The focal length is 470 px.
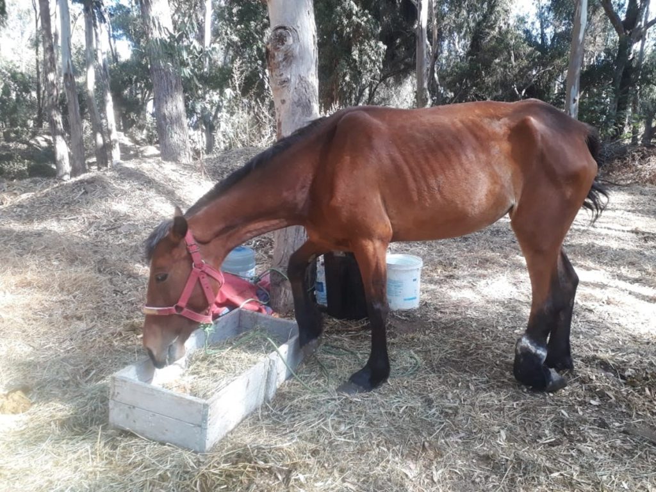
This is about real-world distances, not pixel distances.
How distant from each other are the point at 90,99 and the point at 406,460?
19064mm

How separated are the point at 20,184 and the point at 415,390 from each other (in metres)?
9.44

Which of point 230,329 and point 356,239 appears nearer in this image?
point 356,239

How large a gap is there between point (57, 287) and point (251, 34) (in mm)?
13044

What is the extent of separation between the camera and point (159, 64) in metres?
8.58

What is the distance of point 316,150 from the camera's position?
108 inches

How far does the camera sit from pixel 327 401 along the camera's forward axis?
2.67 metres

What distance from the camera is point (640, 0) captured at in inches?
576

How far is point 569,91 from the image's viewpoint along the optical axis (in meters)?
10.8

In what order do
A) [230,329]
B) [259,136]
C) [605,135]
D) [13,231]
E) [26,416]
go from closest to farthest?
[26,416] < [230,329] < [13,231] < [259,136] < [605,135]

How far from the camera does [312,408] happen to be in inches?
103

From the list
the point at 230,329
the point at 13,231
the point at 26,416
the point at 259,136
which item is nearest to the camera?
the point at 26,416

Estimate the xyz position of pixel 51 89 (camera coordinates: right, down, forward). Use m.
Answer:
(-7.79, -4.41, 13.18)

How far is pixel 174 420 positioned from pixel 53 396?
3.15 feet

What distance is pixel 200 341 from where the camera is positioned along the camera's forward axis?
2.94 meters

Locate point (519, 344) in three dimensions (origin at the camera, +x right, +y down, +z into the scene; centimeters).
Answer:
(118, 61, 288)

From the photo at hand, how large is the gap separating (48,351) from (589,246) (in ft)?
20.0

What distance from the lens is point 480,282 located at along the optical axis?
4.74 m

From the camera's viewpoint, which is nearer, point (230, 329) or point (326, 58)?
point (230, 329)

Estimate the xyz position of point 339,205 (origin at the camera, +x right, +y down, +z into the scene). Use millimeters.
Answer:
(66, -222, 2592)

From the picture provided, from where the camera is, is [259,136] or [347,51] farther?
[347,51]

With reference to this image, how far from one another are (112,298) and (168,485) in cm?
244

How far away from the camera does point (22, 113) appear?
71.2 feet
